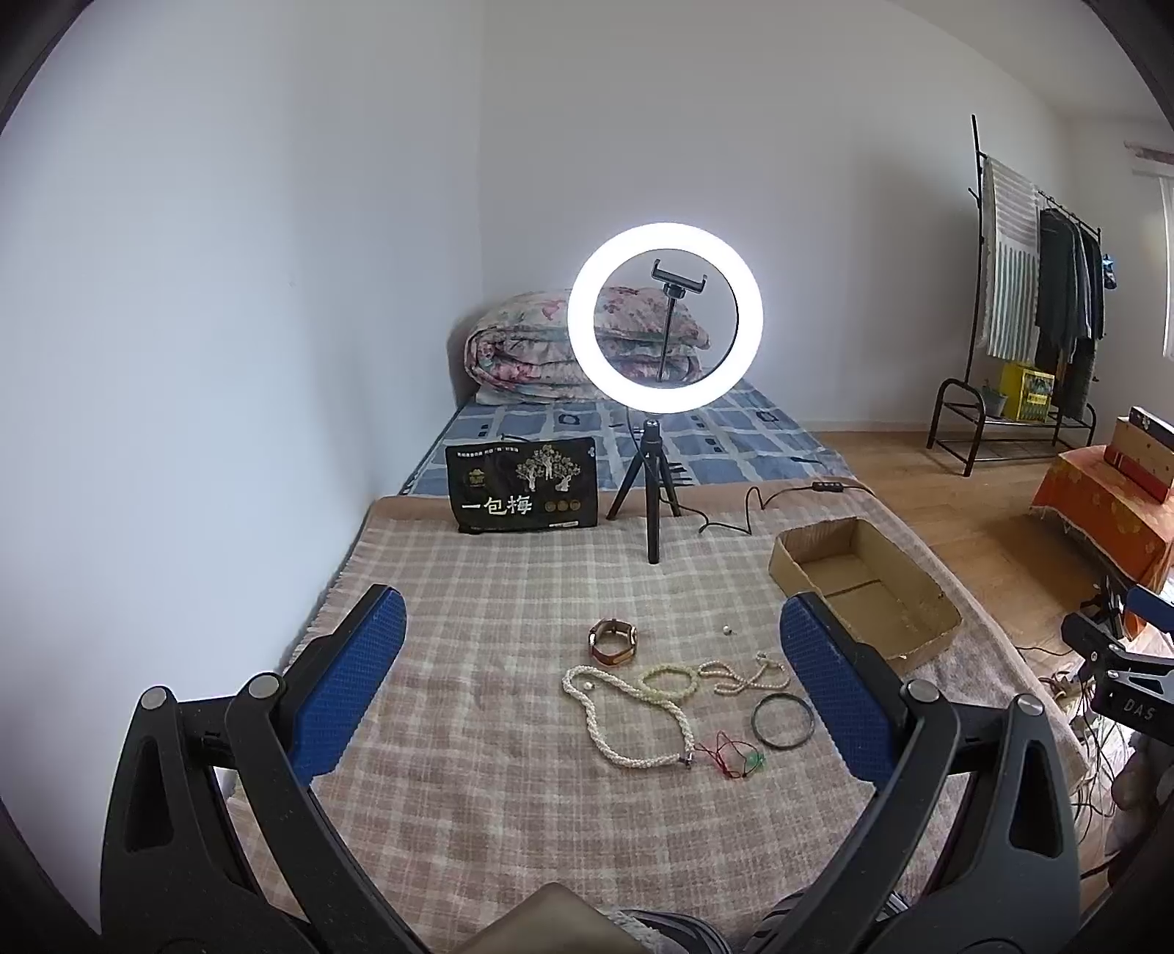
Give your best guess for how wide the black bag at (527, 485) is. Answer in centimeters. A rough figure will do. roughly 14 centimetres
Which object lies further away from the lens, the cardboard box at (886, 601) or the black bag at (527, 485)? The black bag is farther.
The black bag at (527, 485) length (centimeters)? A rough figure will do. I'd guess 23 centimetres.
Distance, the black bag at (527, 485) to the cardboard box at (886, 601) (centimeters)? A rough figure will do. Close to 56 centimetres.
